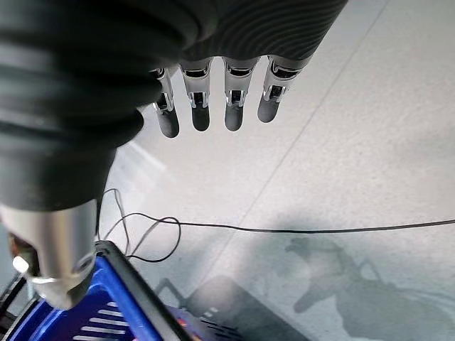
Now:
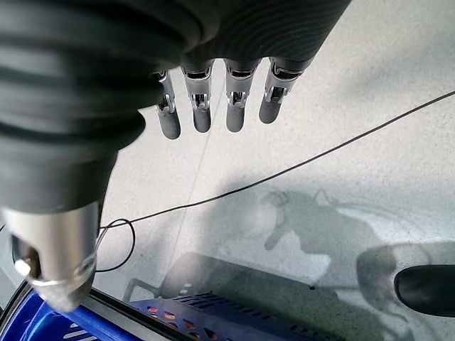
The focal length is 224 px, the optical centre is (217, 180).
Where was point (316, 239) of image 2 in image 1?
[377, 323]
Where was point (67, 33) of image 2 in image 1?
on the gripper
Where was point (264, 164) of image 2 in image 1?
[335, 213]
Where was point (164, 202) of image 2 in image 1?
[216, 216]
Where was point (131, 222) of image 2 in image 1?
[180, 224]
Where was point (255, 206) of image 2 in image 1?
[311, 255]
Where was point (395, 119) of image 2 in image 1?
out of view
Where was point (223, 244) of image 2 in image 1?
[263, 283]
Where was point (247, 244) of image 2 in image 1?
[290, 294]
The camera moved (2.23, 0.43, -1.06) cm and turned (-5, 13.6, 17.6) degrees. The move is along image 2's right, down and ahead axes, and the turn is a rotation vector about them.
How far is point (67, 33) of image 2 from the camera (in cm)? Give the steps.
Same point in image 1: it moves with the camera, so can't triangulate
Depth by eye ≈ 3.5 cm
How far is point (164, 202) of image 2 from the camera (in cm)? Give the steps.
Same point in image 1: (216, 216)
Lens distortion: small
With the camera's turn undone = (216, 216) rotated by (5, -13.6, -17.6) degrees = (171, 204)
Parallax in x = 171 − 164 = 7 px, too small to triangulate
Depth by eye ≈ 64.1 cm
